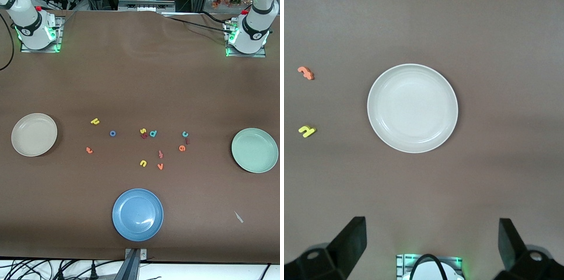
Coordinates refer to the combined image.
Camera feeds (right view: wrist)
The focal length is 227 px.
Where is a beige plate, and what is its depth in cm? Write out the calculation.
Pixel: (412, 108)
Edges: (367, 108), (458, 108)
Span in the image = 458 - 367 = 91 px
True span ~ 19.9 cm
Depth = focal length * true span / span in the image = 227 * 19.9 / 91 = 49.6 cm
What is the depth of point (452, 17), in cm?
45.3
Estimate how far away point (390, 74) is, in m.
0.474
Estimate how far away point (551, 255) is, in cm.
66.6
